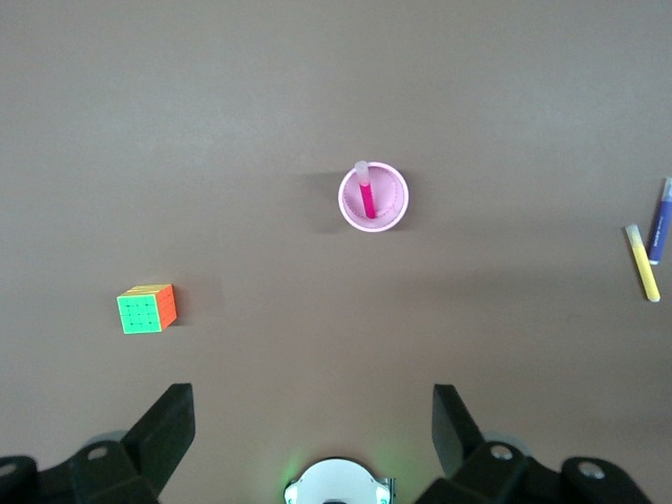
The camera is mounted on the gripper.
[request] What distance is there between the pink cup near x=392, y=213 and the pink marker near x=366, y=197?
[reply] 4.2 cm
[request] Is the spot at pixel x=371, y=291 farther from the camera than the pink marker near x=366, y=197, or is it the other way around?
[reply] the spot at pixel x=371, y=291
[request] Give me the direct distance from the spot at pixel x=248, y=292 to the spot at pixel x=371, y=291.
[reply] 19.8 cm
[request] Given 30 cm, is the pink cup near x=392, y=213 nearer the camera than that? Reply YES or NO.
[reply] NO
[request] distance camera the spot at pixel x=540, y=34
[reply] 56.4 cm
